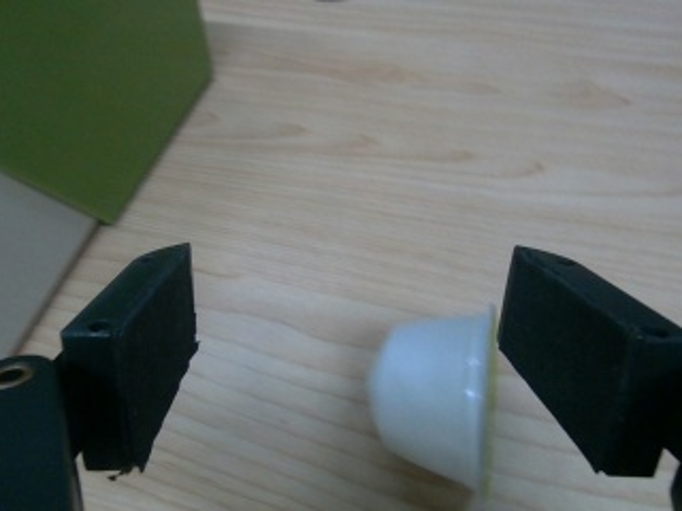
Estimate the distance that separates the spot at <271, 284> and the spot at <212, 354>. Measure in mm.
36
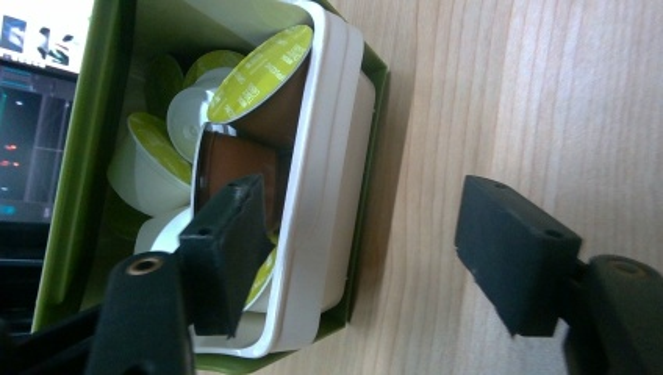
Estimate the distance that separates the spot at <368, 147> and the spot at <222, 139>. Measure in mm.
85
